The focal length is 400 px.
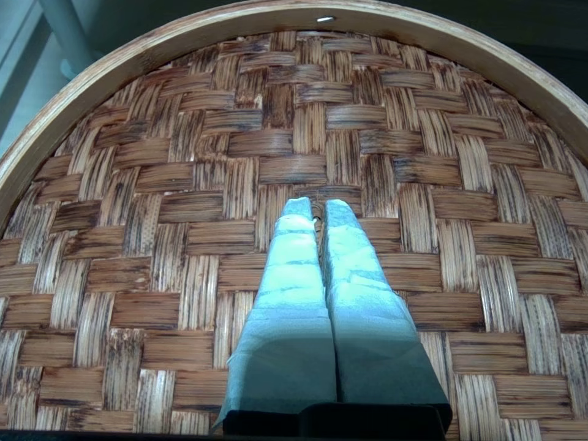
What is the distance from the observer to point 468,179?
15.0cm

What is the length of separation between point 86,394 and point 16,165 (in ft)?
0.297

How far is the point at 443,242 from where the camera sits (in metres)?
0.139

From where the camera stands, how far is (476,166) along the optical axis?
15.3 centimetres

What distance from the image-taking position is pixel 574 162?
154 mm

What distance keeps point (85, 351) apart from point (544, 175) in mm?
173

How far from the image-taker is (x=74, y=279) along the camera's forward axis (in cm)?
13.6

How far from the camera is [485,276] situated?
13.4 cm

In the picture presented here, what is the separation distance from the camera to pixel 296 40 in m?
0.182

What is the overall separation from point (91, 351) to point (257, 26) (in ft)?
0.492

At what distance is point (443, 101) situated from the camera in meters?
0.167

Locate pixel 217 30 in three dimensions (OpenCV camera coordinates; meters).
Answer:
(-0.034, -0.085, 0.180)

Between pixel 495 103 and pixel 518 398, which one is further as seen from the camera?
pixel 495 103

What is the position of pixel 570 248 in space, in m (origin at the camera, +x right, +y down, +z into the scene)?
(0.095, 0.010, 0.138)

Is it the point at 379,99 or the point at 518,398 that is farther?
the point at 379,99

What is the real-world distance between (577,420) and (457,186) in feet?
0.265

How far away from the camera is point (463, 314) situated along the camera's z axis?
0.129m

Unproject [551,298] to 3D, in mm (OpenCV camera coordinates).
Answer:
(83, 25, 130)

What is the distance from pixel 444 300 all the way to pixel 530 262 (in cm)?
3.3

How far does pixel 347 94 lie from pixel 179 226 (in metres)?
0.087
